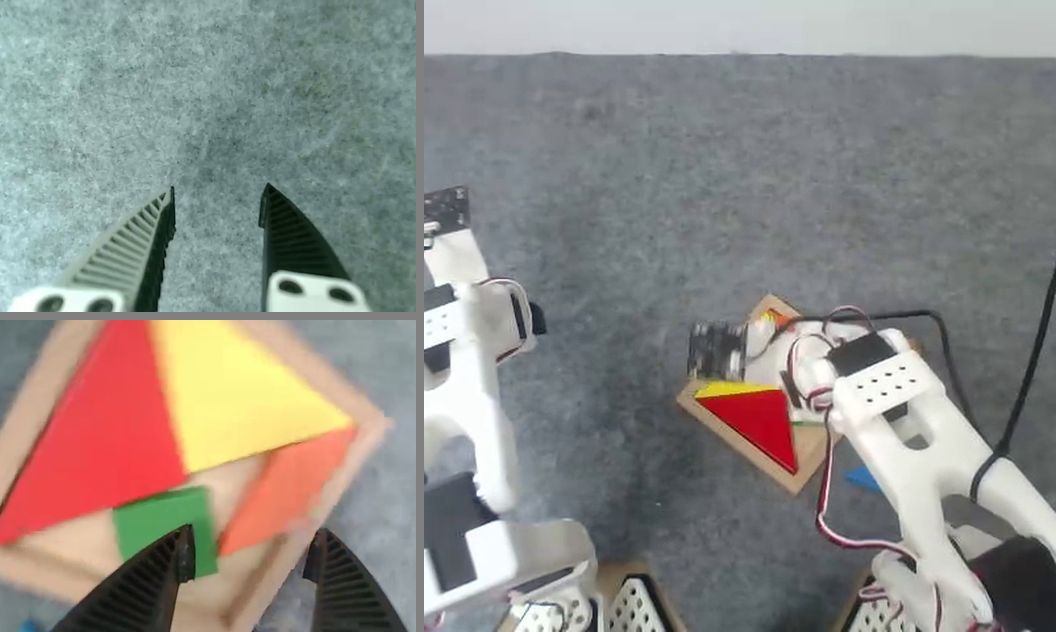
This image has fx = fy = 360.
The wooden tray seen at (44,401) sits 116 mm from the camera.
Of the two, the surface at (0,360) and the surface at (313,520), the farther is the surface at (313,520).
From the lens, the surface at (218,401) is about 131 mm away.
The surface at (116,627) appears at a camera distance of 83 mm.
From the wooden tray seen at (44,401) to the surface at (243,417) it is 68 mm.
The estimated depth of the surface at (34,347) from the camera is 119 mm.
The segment joining the surface at (34,347) and the surface at (116,627) has a length of 91 mm.
The camera depth at the surface at (243,417) is 136 mm.
